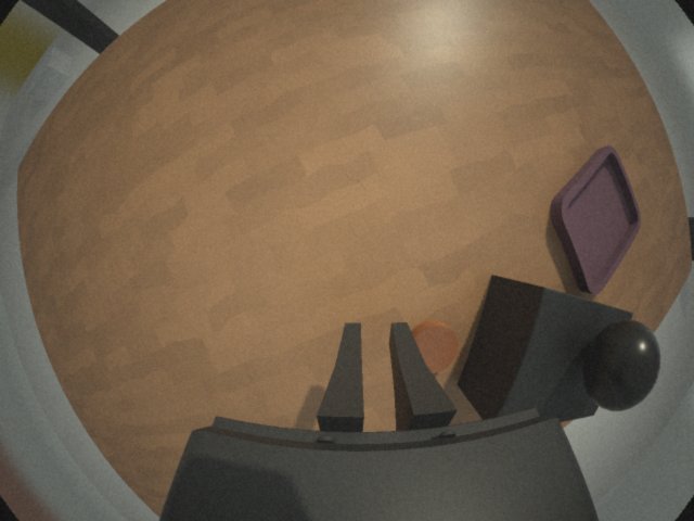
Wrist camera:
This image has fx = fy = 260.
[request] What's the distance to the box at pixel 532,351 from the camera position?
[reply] 10.0 centimetres
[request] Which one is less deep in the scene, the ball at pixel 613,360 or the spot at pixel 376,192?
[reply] the ball at pixel 613,360
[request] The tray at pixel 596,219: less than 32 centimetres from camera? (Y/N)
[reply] Y
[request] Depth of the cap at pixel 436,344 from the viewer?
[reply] 14.4 centimetres
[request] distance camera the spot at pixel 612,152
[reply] 13.0 centimetres
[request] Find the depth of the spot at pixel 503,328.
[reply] 12.4 centimetres
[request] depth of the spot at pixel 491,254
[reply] 15.1 centimetres
